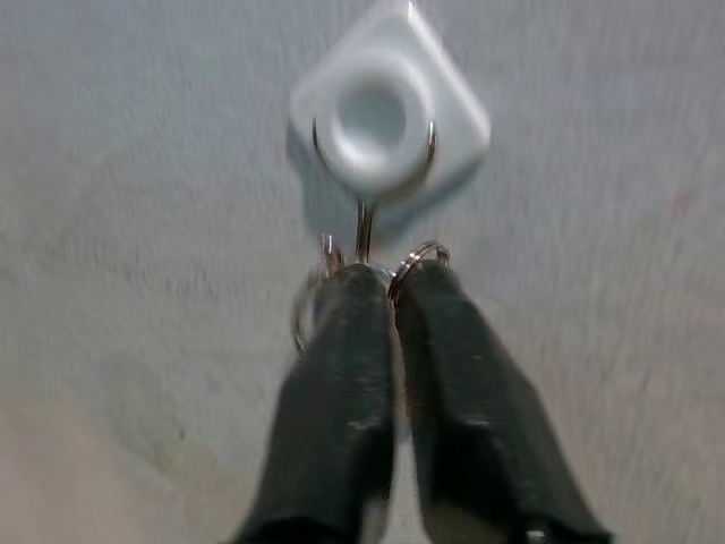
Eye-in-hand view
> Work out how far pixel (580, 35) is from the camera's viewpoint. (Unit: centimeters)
8.7 centimeters
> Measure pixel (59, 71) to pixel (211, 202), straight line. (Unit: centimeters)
7.1 centimeters
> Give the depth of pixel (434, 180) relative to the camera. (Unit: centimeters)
10.3 centimeters
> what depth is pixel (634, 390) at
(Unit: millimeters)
101 millimeters
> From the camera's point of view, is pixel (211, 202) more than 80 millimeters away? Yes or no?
Yes
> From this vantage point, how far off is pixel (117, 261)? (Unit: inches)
6.6 inches
